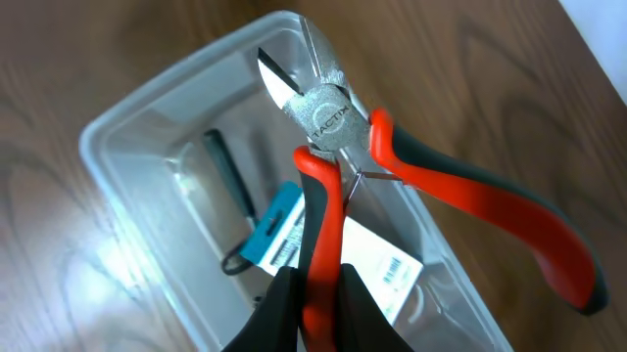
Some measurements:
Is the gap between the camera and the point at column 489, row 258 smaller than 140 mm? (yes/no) no
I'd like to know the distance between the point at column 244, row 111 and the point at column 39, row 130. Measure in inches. Looks like 8.1 in.
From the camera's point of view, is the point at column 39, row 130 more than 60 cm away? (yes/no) no
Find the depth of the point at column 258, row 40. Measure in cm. Approximately 22.4 cm.
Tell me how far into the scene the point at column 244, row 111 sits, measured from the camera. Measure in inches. Roughly 12.7 in.
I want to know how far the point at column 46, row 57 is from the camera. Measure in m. Looks like 0.319 m.
